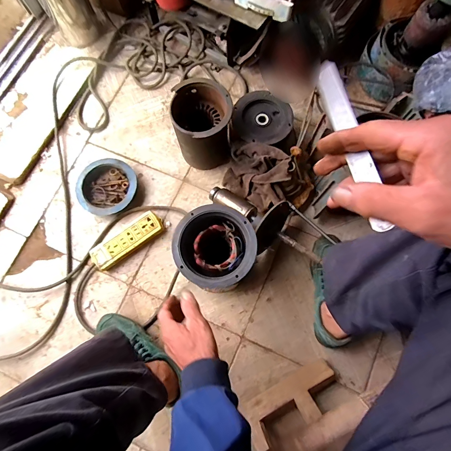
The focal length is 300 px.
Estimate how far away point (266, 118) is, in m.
0.716
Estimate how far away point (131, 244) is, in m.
0.743
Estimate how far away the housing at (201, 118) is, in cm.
74.0
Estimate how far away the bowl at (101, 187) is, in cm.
79.6
